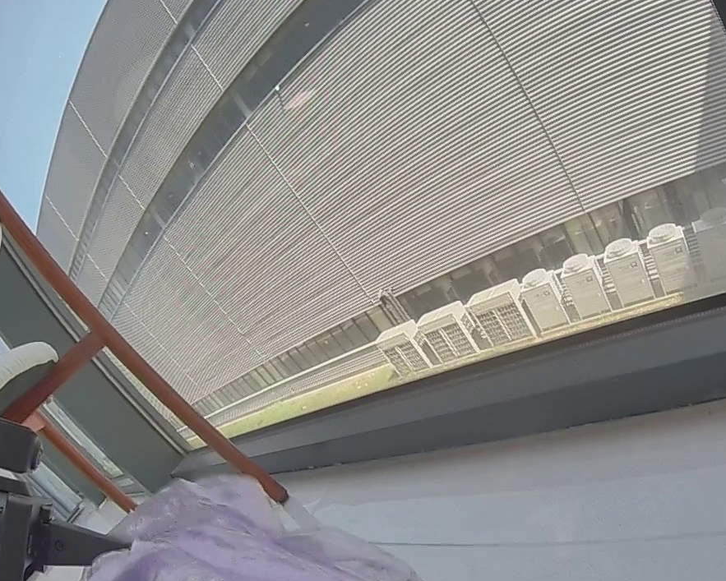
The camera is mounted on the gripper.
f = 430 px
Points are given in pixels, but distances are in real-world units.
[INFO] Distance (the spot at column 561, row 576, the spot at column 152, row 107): 0.73 meters.
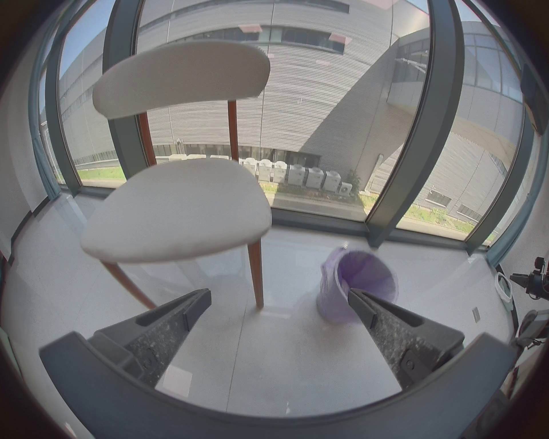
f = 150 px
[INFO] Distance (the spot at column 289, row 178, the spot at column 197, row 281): 0.65 meters.
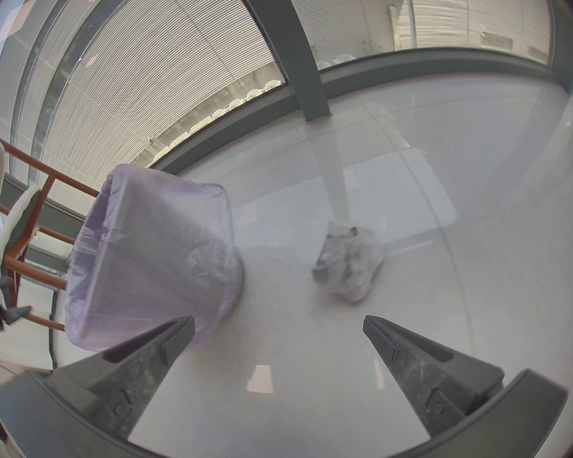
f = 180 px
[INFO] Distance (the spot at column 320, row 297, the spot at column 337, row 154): 0.28 meters.
